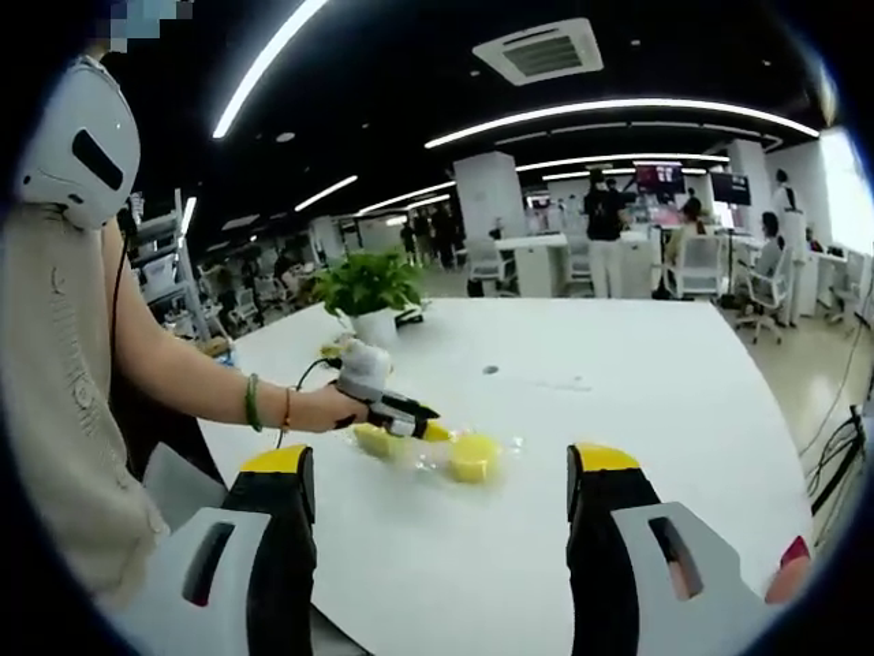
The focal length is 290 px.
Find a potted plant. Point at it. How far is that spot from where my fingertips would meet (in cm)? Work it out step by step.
Where the fingertips would meet: pixel (462, 440), depth ~ 12.8 cm
Potted plant: pixel (372, 286), depth ~ 87.0 cm
Ahead = object depth - fingertip depth = 87.0 - 12.8 = 74.2 cm
Right of the fingertips ~ -21.7 cm
Down from the fingertips ~ -16.7 cm
Total distance = sqrt(ahead**2 + right**2 + down**2) = sqrt(74.2**2 + (-21.7)**2 + (-16.7)**2) = 79.1 cm
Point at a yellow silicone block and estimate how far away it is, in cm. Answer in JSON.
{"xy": [474, 451], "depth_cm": 38.3}
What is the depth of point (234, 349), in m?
1.311
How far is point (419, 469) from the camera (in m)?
0.416
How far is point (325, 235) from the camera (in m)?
5.255
